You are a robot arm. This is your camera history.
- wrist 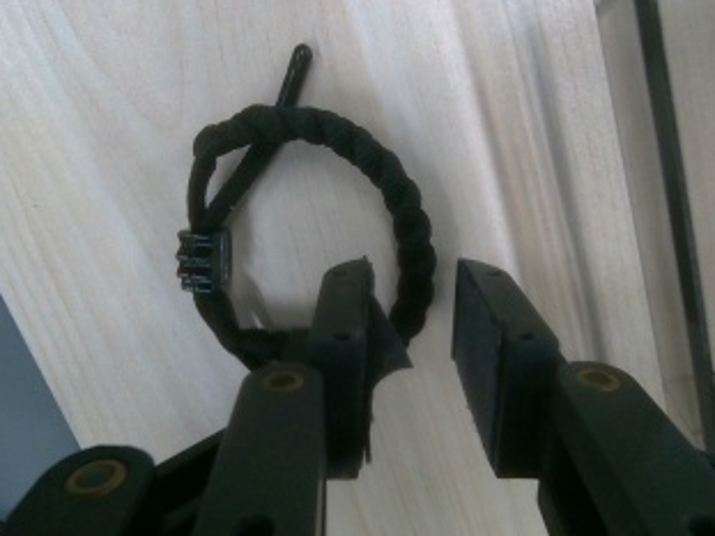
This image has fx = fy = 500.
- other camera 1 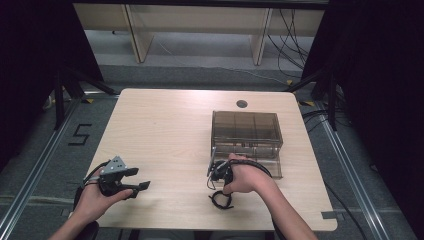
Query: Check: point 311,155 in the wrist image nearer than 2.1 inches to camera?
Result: no
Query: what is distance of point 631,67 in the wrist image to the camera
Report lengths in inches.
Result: Its depth is about 4.0 inches.
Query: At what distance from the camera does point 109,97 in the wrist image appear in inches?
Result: 4.6 inches, roughly.
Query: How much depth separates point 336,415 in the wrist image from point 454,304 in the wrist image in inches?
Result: Estimated 1.6 inches.
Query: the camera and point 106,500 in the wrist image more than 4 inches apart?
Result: no
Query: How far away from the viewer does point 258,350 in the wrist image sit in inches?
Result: Approximately 4.5 inches.
